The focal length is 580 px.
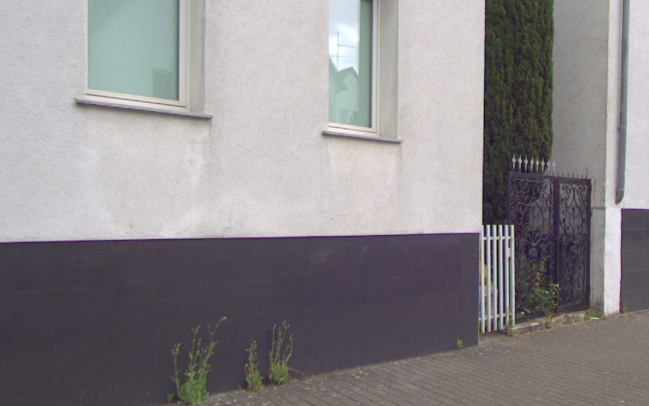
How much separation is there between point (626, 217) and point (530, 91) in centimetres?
241

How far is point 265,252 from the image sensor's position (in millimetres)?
4619

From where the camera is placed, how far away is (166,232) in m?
4.22

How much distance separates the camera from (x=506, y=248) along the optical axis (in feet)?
21.4

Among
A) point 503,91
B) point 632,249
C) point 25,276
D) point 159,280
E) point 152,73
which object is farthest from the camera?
point 632,249

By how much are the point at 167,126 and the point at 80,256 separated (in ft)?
3.27

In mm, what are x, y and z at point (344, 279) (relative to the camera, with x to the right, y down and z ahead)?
(177, 623, 5004)

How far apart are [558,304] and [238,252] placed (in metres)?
4.58

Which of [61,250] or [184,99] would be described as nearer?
[61,250]

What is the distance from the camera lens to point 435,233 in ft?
18.5

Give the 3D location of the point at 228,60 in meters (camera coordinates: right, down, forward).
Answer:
(-0.69, -1.01, 4.49)

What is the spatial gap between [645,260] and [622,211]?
985 millimetres

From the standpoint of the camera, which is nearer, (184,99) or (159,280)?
(159,280)

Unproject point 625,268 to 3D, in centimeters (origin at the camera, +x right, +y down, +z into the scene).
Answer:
(432, 91, 789)

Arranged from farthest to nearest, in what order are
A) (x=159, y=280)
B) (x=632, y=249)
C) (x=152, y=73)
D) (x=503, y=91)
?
(x=632, y=249) → (x=503, y=91) → (x=152, y=73) → (x=159, y=280)

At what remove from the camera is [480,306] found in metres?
6.18

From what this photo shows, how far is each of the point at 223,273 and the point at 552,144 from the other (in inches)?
193

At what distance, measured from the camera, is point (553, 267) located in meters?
7.40

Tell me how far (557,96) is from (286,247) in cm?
552

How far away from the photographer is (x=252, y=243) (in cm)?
456

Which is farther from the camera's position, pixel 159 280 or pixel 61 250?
pixel 159 280

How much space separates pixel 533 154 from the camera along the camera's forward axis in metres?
7.13

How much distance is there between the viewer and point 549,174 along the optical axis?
722 centimetres
